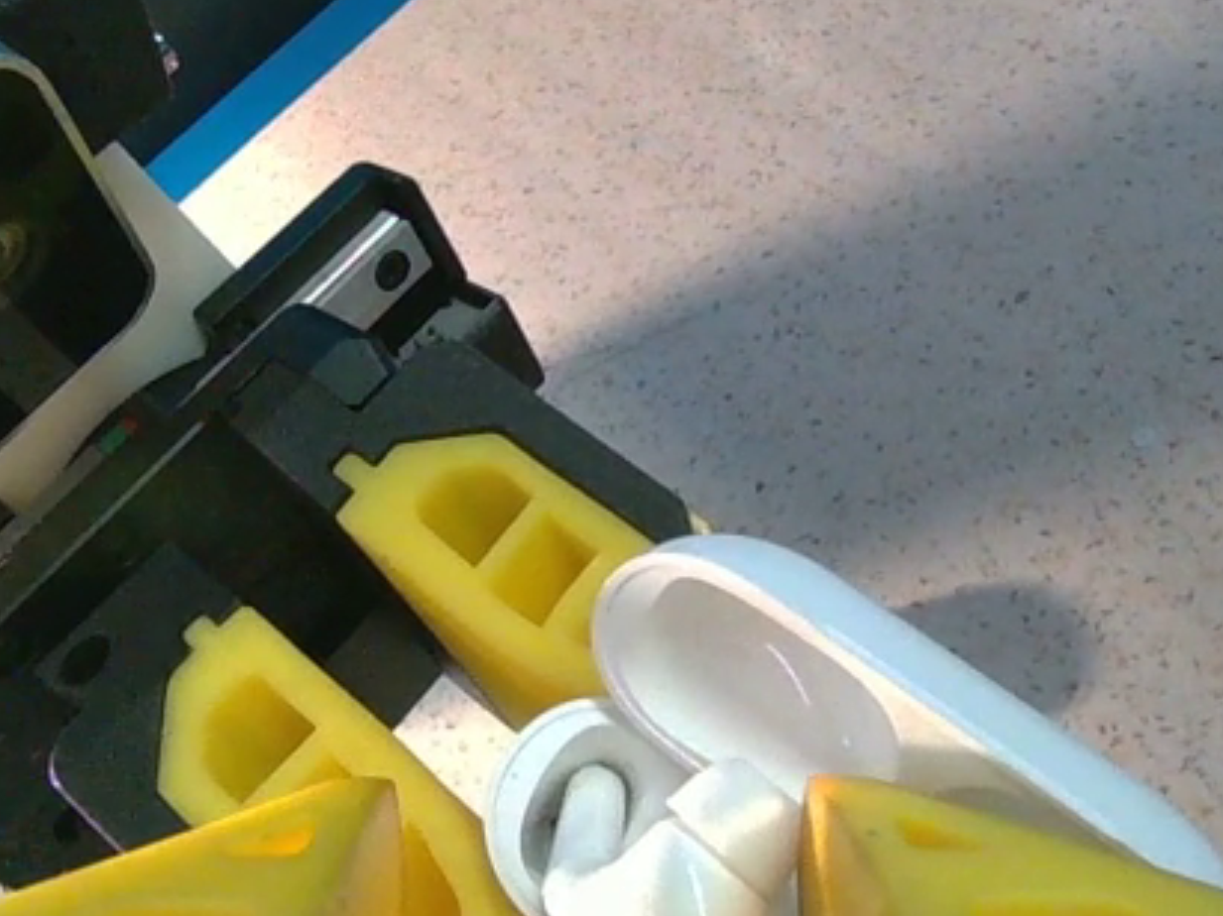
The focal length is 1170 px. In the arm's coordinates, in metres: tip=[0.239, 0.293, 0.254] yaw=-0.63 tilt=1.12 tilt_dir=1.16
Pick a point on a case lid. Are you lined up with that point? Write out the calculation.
Case lid: pixel (772, 676)
Spot straight below the gripper: (609, 843)
Gap right in the picture: about 0.014 m
Gap up in the picture: about 0.014 m
Picture right, in the arm's axes = (cos(yaw), sin(yaw)) = (cos(-0.63), sin(-0.63)) = (0.808, -0.589)
Picture up, in the arm's axes = (-sin(yaw), cos(yaw)) = (0.589, 0.808)
Move = gap right * picture right + gap up * picture up = 0.014 * (0.808, -0.589) + 0.014 * (0.589, 0.808) = (0.020, 0.003) m
Goal = tip + move = (0.239, 0.293) + (0.020, 0.003) = (0.259, 0.296) m
Distance to move = sqrt(0.020^2 + 0.003^2) = 0.02022 m
Lined up (within 0.02 m)? 0.02022 >= 0.02, so no
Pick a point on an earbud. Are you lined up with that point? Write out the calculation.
Earbud: pixel (668, 899)
Spot straight below the gripper: (609, 843)
Gap right in the picture: about 0.004 m
Gap up in the picture: about -0.004 m
Picture right, in the arm's axes = (cos(yaw), sin(yaw)) = (cos(-0.63), sin(-0.63)) = (0.808, -0.589)
Picture up, in the arm's axes = (-sin(yaw), cos(yaw)) = (0.589, 0.808)
Move = gap right * picture right + gap up * picture up = 0.004 * (0.808, -0.589) + (-0.004) * (0.589, 0.808) = (0.001, -0.006) m
Goal = tip + move = (0.239, 0.293) + (0.001, -0.006) = (0.240, 0.287) m
Distance to move = sqrt(0.001^2 + (-0.006)^2) = 0.006 m
Lined up (within 0.02 m)? 0.006 < 0.02, so yes
